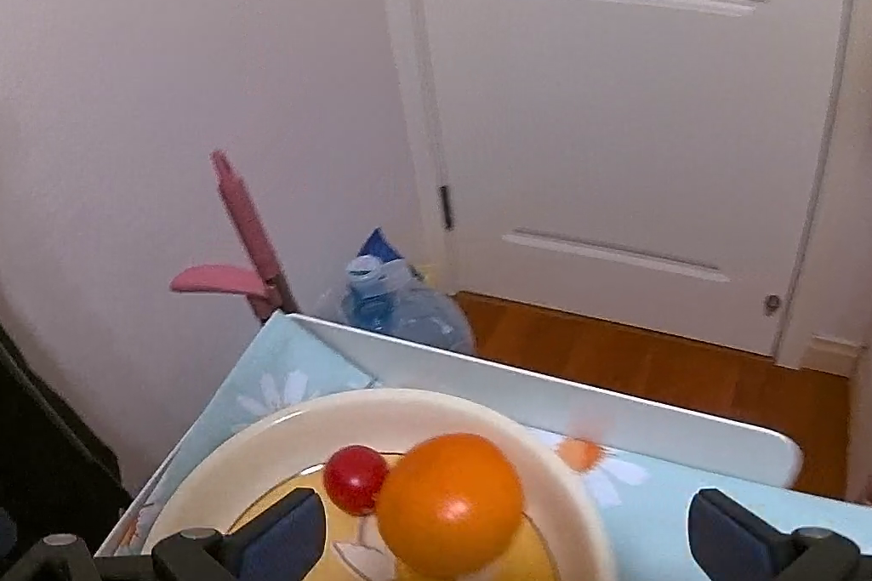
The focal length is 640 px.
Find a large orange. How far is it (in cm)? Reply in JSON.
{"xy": [448, 509], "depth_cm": 23.3}
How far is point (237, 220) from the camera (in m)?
0.443
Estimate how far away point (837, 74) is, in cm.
86.2
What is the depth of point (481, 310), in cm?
153.2
